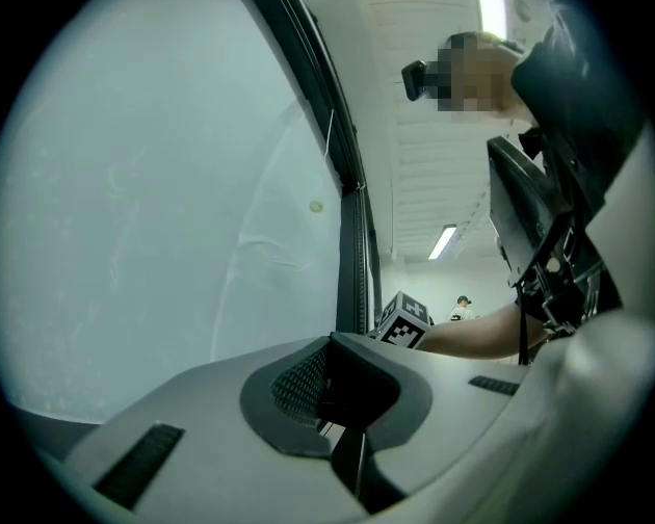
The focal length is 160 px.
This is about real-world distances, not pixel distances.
[request] Judging from the image, how far is the spot at <392, 360> from the spot at <420, 181>?
[reply] 83.5 inches.
[request] How far into the scene is the spot at <392, 360>, counting from the camera?
[reply] 2.7 inches.
[request] How far is the spot at <415, 312> from where the picture was taken?
[reply] 8.7 inches.
[request] Determine the distance from the spot at <277, 282> to the spot at <340, 169>.
[reply] 22.6 inches.
[request] Distance of the spot at <277, 282> from camera < 4.7 inches?
[reply] No.
[request] Along the viewing direction, how far away is the spot at <340, 169>?
[reply] 23.4 inches.
